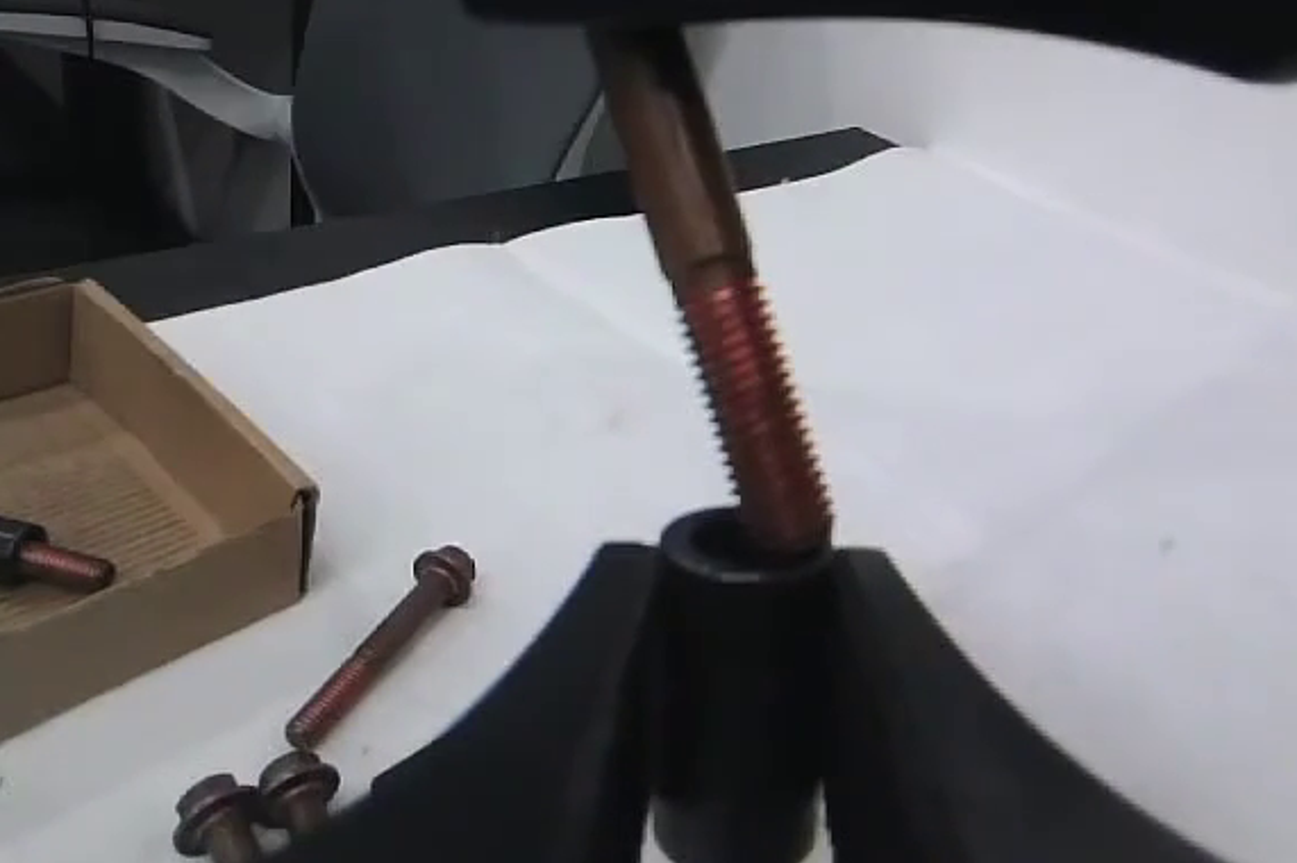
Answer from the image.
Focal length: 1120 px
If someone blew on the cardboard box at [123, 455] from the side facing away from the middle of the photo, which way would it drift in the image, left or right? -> Right
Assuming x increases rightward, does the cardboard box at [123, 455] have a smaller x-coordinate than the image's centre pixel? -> Yes
